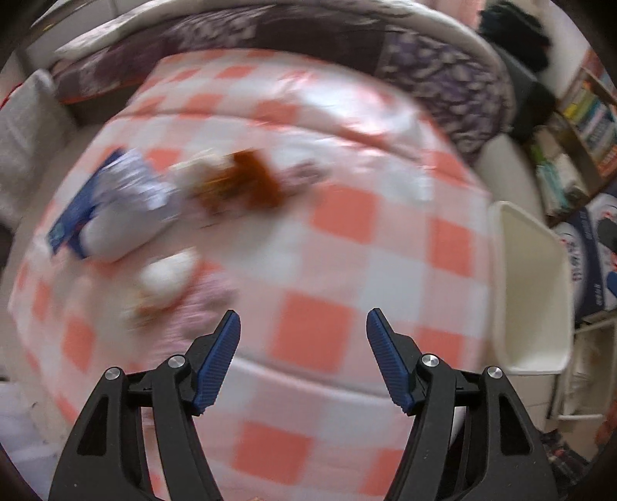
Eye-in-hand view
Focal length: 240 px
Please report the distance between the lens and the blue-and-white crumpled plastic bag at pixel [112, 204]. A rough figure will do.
approx. 14 cm
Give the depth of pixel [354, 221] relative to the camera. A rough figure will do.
approx. 21 cm
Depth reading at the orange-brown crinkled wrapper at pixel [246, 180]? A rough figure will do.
approx. 19 cm
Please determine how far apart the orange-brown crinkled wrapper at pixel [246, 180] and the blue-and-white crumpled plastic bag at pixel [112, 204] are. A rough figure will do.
approx. 12 cm
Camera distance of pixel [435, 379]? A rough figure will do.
approx. 6 cm
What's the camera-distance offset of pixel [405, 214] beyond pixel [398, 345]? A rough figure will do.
approx. 13 cm
